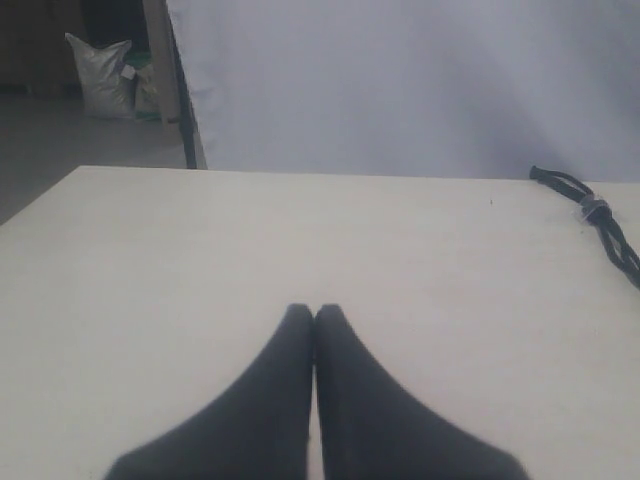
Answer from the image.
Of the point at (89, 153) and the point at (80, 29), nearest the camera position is the point at (89, 153).
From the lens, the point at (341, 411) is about 0.07 m away.
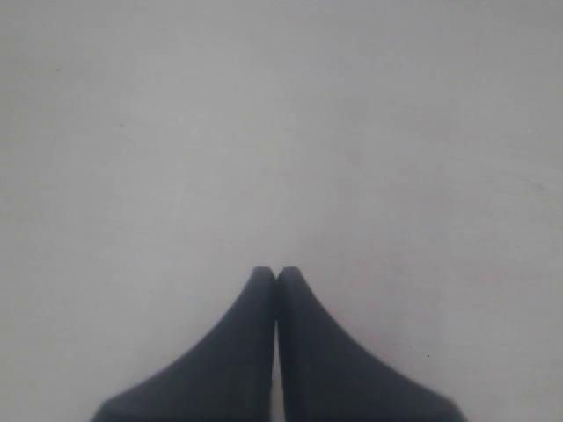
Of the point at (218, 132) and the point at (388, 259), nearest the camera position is the point at (388, 259).
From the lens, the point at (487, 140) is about 0.34 m away.
